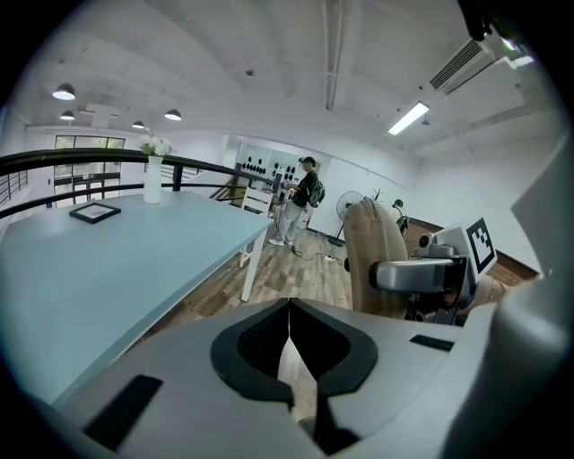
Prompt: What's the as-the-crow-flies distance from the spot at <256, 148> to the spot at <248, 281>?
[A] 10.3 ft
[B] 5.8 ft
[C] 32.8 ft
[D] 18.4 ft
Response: D

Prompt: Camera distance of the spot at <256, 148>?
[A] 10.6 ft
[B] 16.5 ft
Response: B

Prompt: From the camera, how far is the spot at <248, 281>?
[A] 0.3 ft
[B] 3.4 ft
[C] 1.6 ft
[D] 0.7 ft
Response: B

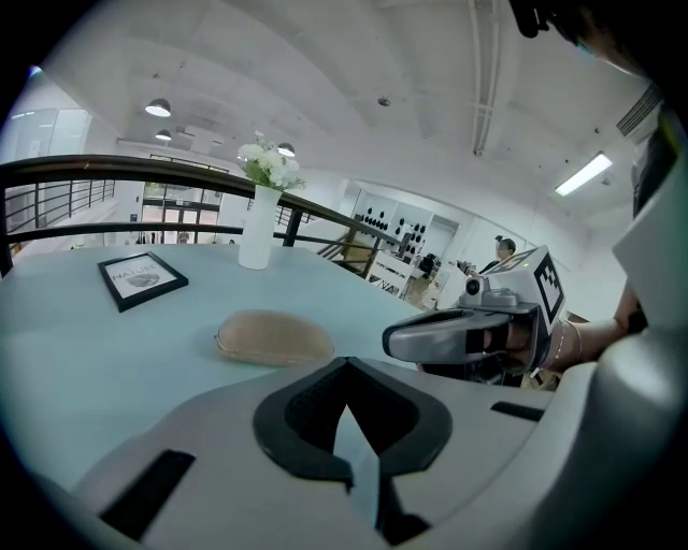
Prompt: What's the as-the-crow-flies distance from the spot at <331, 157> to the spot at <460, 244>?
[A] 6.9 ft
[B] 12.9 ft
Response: B

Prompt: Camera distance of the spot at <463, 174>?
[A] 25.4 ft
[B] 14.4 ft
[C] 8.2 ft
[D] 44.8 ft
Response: C

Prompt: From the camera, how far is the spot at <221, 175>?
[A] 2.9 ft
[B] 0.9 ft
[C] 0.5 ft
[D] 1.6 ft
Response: D

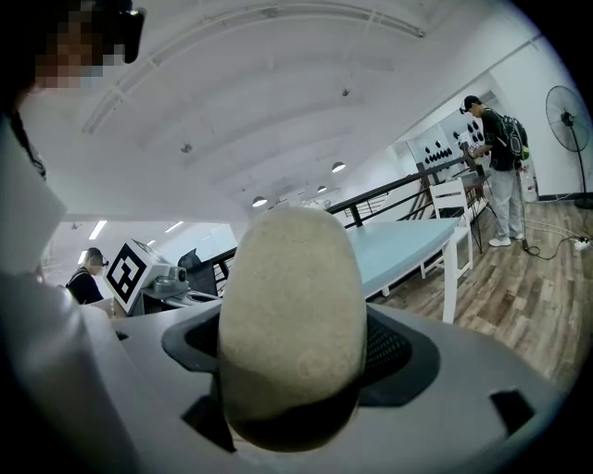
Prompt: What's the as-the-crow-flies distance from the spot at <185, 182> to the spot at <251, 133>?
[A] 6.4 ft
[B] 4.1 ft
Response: A

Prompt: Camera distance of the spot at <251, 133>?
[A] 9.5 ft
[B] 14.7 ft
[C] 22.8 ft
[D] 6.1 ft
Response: A

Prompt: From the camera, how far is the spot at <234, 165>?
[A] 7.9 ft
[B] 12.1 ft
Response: B

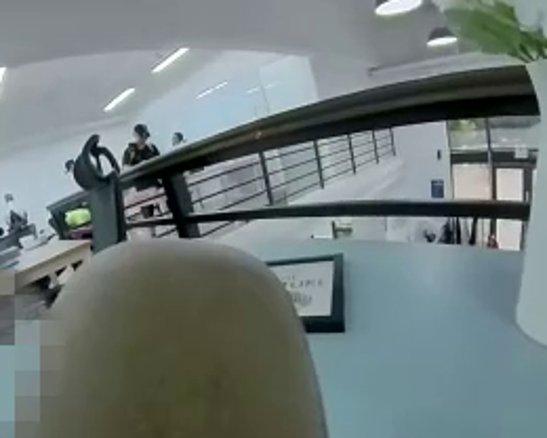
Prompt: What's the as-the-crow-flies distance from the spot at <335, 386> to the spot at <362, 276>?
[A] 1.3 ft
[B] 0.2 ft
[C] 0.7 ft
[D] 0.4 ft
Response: C

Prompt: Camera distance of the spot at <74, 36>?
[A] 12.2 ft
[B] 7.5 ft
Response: B

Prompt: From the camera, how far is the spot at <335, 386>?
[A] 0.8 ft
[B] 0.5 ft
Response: A

